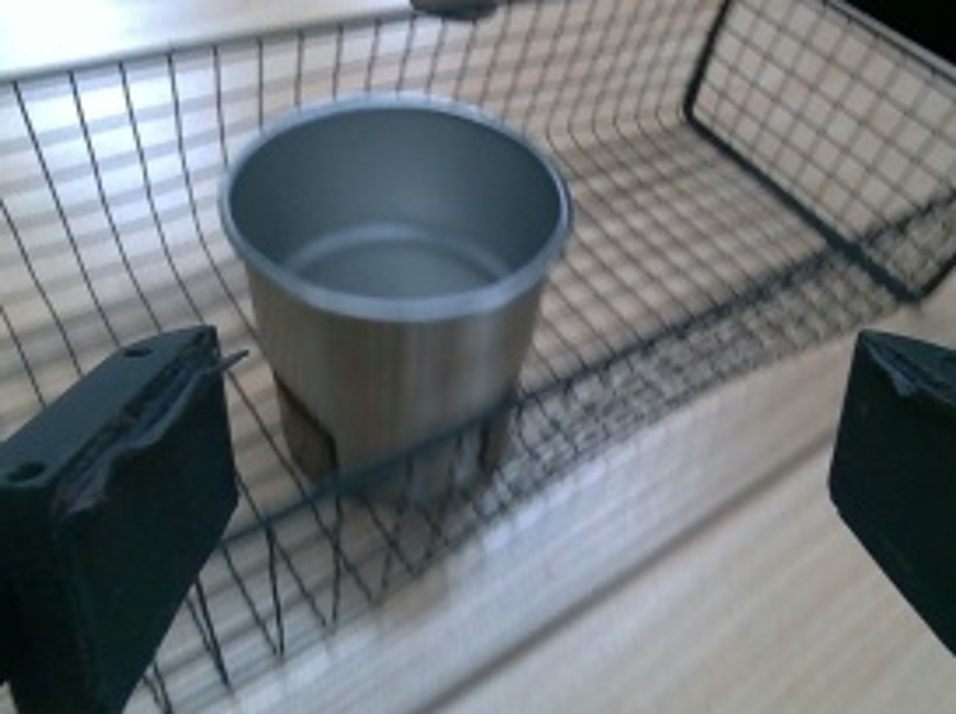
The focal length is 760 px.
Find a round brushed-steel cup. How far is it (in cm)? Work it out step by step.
Location: (397, 204)
Opposite edges: (313, 475), (430, 101)
Size in pixels = sqrt((430 - 313)^2 + (475 - 101)^2) = 392 px
Actual size ≈ 10.3 cm
Distance from the camera = focal length * actual size / size in pixels = 760 * 10.3 / 392 = 20.0 cm
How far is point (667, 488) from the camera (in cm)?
23.9
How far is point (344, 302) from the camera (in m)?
0.153
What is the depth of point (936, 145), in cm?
39.2
